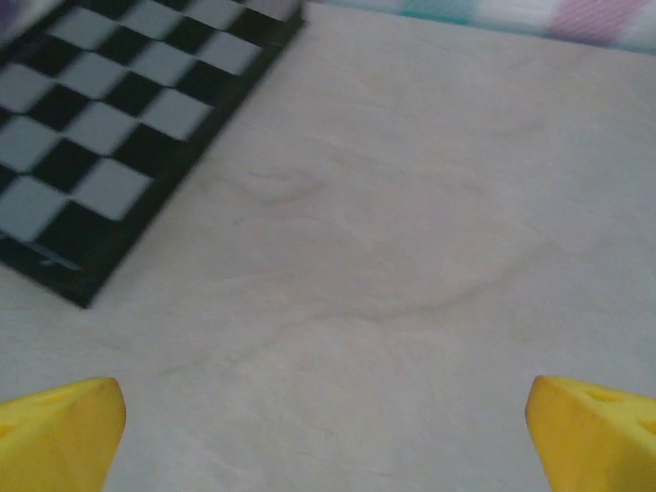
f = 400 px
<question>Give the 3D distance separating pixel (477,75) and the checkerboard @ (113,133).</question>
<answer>357 mm</answer>
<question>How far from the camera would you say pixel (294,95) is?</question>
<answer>389 mm</answer>
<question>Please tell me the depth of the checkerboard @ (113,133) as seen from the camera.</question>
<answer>306 mm</answer>
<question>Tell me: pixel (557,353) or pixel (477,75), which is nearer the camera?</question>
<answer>pixel (557,353)</answer>
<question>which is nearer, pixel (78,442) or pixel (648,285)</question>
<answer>pixel (78,442)</answer>
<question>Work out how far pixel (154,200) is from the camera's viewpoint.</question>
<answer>301 mm</answer>
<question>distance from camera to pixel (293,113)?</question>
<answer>380 mm</answer>
